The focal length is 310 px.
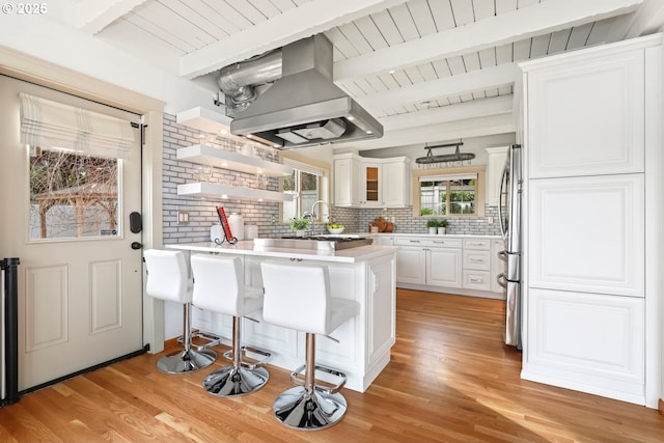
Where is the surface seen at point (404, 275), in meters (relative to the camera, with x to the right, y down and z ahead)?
(1.23, 0.92, 5.28)

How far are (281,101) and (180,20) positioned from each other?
975 millimetres

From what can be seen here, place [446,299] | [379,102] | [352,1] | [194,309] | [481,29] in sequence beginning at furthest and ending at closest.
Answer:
[446,299]
[379,102]
[194,309]
[481,29]
[352,1]

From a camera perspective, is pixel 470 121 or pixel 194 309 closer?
pixel 194 309

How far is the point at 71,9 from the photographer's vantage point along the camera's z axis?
7.22 feet

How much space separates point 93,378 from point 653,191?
13.3ft

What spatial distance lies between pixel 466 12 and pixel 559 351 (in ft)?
8.37

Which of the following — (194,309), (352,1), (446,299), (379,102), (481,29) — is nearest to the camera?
(352,1)

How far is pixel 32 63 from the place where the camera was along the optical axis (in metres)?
2.03

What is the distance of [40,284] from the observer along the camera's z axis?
2148 millimetres

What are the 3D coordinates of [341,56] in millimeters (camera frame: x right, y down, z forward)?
(94, -1572, 2953)

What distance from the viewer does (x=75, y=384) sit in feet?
7.27

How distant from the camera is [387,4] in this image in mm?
1918

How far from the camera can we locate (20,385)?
80.6 inches

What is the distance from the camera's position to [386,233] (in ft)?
18.2

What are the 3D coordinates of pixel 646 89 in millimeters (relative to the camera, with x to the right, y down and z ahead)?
(1994, -834, 1962)

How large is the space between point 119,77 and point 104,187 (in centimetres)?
90

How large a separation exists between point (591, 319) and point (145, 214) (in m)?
3.55

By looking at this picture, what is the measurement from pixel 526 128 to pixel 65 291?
142 inches

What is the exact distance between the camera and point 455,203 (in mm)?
5641

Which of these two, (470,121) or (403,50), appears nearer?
(403,50)

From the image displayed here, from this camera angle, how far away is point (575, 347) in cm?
217

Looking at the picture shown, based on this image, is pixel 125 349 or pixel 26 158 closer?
pixel 26 158
